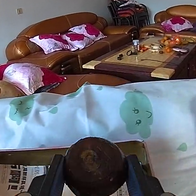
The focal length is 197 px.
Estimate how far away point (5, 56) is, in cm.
251.7
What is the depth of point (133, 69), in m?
1.447
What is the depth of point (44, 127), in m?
0.265
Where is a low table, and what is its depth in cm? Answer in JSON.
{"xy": [143, 62], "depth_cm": 154.3}
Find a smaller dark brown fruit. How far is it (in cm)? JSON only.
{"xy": [95, 169], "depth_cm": 10.5}
